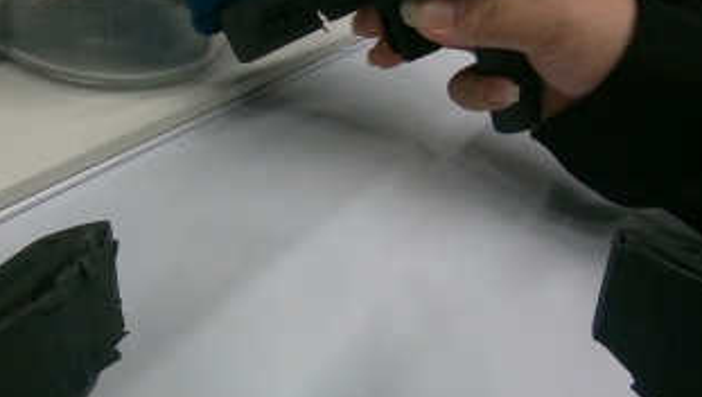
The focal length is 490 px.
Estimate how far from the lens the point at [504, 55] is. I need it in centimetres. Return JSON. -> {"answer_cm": 23.3}
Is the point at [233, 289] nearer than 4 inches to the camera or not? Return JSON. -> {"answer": false}
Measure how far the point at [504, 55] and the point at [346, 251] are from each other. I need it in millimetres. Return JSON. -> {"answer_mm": 115}
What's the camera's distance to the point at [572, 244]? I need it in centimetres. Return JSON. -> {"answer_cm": 27.2}
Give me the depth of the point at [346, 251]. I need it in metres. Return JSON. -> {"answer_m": 0.220}
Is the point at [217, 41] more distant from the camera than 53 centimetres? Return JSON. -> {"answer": false}
